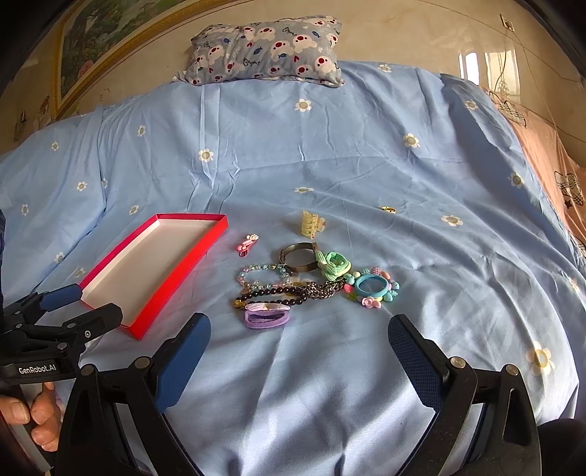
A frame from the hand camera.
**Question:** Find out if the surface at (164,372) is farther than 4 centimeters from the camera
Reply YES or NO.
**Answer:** YES

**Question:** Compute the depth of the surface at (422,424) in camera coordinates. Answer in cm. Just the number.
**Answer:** 11.5

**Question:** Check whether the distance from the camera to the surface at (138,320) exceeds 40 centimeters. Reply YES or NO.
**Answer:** NO

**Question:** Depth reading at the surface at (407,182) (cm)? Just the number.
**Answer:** 48.8

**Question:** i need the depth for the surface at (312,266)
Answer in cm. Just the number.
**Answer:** 30.4

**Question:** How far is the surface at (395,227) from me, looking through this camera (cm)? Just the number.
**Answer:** 34.3

